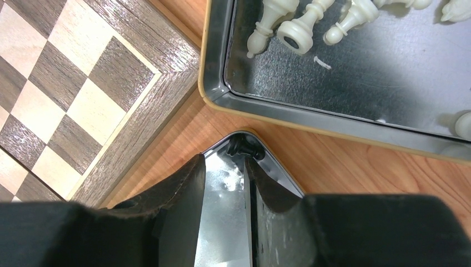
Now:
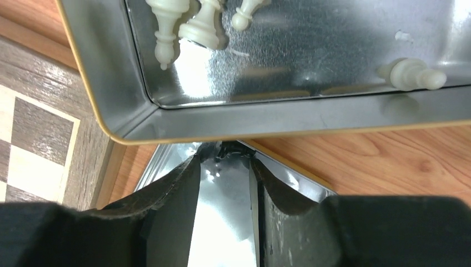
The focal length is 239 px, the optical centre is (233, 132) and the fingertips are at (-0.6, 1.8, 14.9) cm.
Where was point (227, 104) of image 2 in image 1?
[293, 106]
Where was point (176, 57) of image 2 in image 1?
[264, 50]
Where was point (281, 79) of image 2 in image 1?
[352, 97]
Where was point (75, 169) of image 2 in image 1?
[136, 118]
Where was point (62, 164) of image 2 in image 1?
[126, 110]
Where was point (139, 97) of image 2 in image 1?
[217, 75]
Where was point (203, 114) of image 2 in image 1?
[270, 108]
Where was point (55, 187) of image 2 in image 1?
[109, 130]
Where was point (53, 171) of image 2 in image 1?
[114, 113]
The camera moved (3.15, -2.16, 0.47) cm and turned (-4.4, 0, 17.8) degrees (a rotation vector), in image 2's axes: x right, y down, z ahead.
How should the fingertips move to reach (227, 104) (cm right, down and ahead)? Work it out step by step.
Same point in image 1: (293, 106)
Lens distortion: small
Corrected for the turn = (293, 106) rotated by (4.4, 0, -17.8) degrees = (280, 70)
Parallax in x = 280 − 227 = 53 px
Pixels from centre = 280 − 233 = 47 px
Depth = (focal length × move right − pixels from centre × move ahead) / parallax = (239 × 3.15 − 47 × 0.47) / 53 = (752.85 − 22.09) / 53 = 730.76 / 53 = 13.8 cm
Right of the camera = (x − centre x) × depth / focal length = (227 − 233) × 13.8 / 239 = -0.3 cm
Down from the camera = (y − centre y) × depth / focal length = (104 − 132) × 13.8 / 239 = -1.6 cm
From the fingertips = (right, down, depth) − fingertips = (-0.3, -1.6, 13.8) − (-0.6, 1.8, 14.9) = (0.3, -3.4, -1.1) cm
Would closing now pinch that exact spot? no
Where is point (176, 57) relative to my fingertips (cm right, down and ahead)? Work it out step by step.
Same point in image 1: (264, 50)
Lens distortion: small
Corrected for the turn = (264, 50) rotated by (4.4, 0, -17.8) degrees = (235, 23)
Parallax in x = 235 − 176 = 59 px
Pixels from centre = 235 − 233 = 2 px
Depth = (focal length × move right − pixels from centre × move ahead) / parallax = (239 × 3.15 − 2 × 0.47) / 59 = (752.85 − 0.94) / 59 = 751.91 / 59 = 12.7 cm
Right of the camera = (x − centre x) × depth / focal length = (176 − 233) × 12.7 / 239 = -3.0 cm
Down from the camera = (y − centre y) × depth / focal length = (57 − 132) × 12.7 / 239 = -4.0 cm
From the fingertips = (right, down, depth) − fingertips = (-3.0, -4.0, 12.7) − (-0.6, 1.8, 14.9) = (-2.4, -5.8, -2.2) cm
Would closing now pinch that exact spot? no
